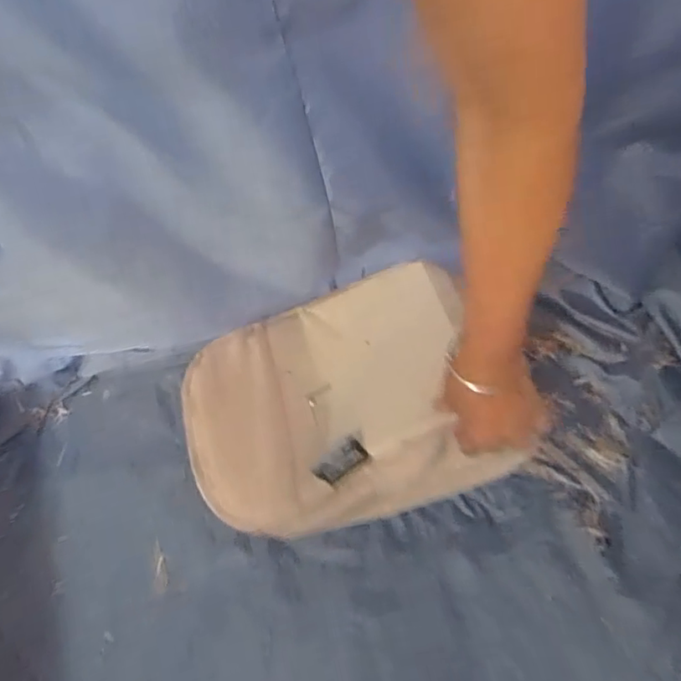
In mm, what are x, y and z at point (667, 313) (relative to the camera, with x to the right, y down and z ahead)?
(432, -38, 828)

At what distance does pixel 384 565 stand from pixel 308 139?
473 millimetres

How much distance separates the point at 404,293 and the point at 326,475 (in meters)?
0.254

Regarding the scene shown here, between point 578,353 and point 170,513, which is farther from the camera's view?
point 578,353

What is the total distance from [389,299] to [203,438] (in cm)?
28.3

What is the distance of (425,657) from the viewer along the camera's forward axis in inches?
25.51

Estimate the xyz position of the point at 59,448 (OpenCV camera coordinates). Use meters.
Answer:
(-0.360, 0.137, 0.737)

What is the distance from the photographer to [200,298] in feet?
1.928

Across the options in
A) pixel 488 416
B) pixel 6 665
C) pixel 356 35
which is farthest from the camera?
pixel 6 665

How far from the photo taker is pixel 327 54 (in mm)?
413

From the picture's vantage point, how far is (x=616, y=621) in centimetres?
66.3

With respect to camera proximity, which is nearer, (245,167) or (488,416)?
(245,167)

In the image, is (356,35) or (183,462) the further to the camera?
(183,462)

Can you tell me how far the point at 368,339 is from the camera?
0.738 metres

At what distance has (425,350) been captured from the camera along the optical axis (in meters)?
0.691

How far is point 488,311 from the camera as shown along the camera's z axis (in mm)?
449

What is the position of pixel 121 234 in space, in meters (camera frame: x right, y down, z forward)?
(-0.185, -0.089, 0.480)

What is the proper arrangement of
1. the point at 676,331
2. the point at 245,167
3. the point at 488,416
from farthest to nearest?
the point at 676,331 > the point at 488,416 > the point at 245,167

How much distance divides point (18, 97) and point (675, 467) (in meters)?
0.781

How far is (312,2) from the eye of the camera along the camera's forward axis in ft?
1.251

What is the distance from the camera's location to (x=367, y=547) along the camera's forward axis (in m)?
0.692

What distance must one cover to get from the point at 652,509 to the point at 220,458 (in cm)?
49.8

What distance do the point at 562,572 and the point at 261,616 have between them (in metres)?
0.338
